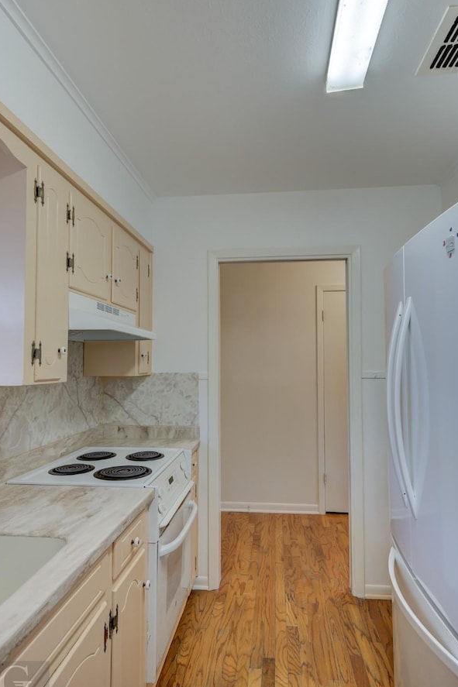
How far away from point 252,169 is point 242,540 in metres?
2.68

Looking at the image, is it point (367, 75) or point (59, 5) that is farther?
point (367, 75)

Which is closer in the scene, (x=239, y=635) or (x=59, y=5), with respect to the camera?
(x=59, y=5)

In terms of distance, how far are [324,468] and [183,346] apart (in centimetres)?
190

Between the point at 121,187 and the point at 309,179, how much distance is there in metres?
1.10

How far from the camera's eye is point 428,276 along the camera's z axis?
3.87 ft

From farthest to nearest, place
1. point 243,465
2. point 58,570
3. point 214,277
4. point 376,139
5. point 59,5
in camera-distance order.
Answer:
point 243,465 > point 214,277 > point 376,139 > point 59,5 > point 58,570

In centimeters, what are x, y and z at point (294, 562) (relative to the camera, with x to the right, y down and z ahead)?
(46, 154, 277)

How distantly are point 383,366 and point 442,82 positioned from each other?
4.76 ft

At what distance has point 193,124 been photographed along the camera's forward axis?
184 centimetres

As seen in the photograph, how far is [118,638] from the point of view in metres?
1.23

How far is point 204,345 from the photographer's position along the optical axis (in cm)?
255

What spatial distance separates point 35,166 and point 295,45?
0.98 m

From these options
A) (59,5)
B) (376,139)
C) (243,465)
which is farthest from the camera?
(243,465)

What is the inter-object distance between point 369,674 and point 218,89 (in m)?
2.63

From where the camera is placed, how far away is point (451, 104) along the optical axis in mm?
1687

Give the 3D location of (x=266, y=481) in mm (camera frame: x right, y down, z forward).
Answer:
(353, 1282, 3658)

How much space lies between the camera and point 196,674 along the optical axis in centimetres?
177

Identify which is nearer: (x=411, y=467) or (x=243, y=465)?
(x=411, y=467)

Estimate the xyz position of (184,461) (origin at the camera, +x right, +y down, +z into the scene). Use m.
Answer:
(-0.24, 0.62, 2.09)

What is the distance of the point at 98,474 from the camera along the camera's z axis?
1684mm

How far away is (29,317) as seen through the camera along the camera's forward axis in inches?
51.2

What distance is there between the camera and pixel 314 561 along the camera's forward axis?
9.11 ft
